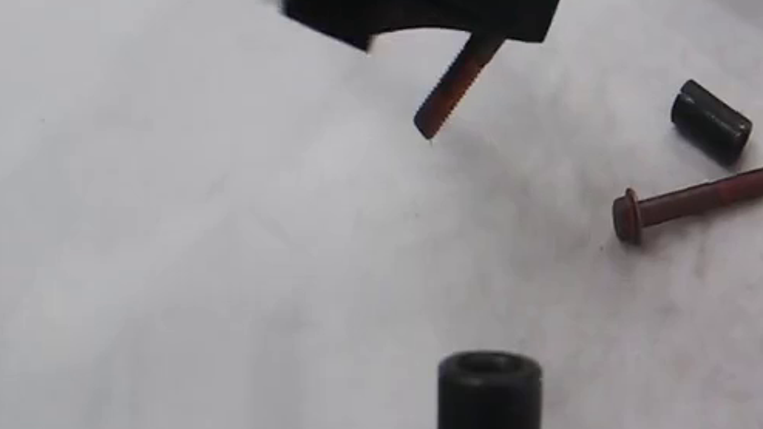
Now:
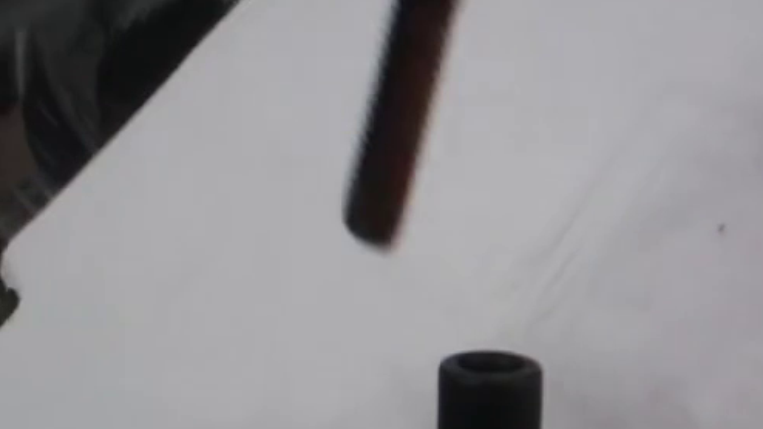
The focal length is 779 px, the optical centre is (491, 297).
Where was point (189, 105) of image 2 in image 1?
out of view
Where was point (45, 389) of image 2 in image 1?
out of view
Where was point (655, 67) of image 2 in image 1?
out of view
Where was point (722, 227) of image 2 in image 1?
out of view
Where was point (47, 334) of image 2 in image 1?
out of view
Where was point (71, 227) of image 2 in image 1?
out of view
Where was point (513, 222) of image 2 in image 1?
out of view
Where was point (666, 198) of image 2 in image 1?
out of view
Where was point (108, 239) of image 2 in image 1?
out of view
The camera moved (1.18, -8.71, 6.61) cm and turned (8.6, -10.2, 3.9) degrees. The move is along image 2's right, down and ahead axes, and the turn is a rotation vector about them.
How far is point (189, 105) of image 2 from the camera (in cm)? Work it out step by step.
In image 1: out of view, so can't triangulate
Estimated depth ≈ 49.8 cm
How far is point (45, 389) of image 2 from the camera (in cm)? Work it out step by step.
In image 1: out of view, so can't triangulate
Estimated depth ≈ 39.8 cm
